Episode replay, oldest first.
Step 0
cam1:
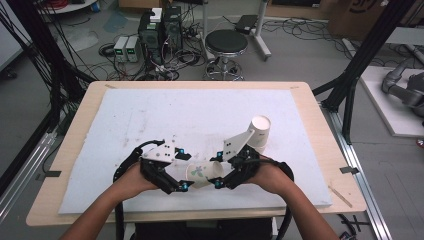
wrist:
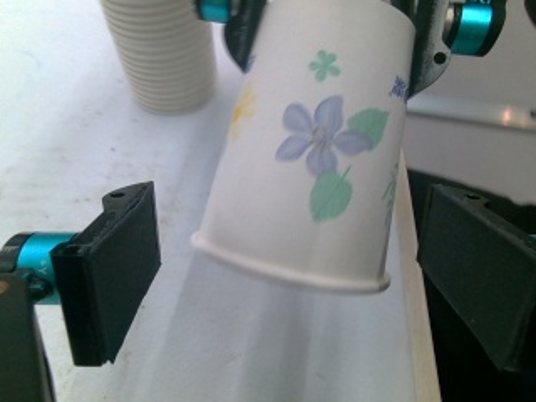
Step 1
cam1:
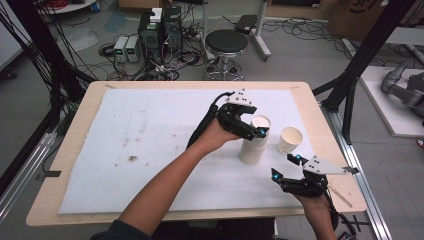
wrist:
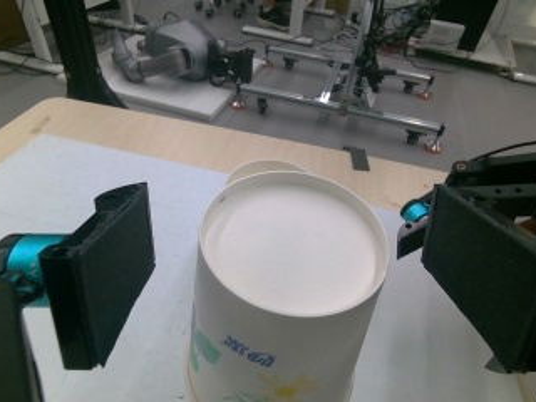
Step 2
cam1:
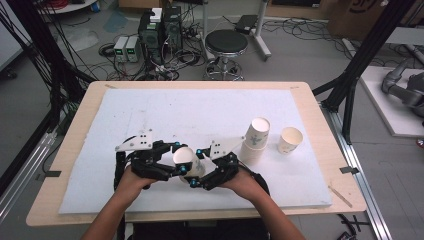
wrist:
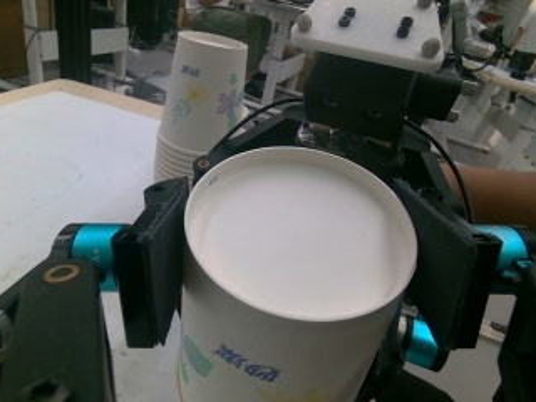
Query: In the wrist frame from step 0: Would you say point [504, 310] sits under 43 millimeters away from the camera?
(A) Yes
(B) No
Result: (B) No
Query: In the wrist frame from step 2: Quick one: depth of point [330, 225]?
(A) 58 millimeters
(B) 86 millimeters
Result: (B) 86 millimeters
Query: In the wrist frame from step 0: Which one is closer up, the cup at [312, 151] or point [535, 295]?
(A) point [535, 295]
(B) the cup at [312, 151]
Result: (A) point [535, 295]
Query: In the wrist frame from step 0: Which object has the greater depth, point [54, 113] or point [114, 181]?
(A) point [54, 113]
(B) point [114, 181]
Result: (A) point [54, 113]
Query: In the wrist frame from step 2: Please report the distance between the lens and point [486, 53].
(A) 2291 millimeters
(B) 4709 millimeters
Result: (A) 2291 millimeters
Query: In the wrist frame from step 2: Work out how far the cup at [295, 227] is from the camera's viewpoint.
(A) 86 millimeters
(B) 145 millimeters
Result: (A) 86 millimeters
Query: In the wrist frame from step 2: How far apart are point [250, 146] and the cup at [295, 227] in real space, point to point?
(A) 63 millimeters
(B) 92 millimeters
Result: (B) 92 millimeters
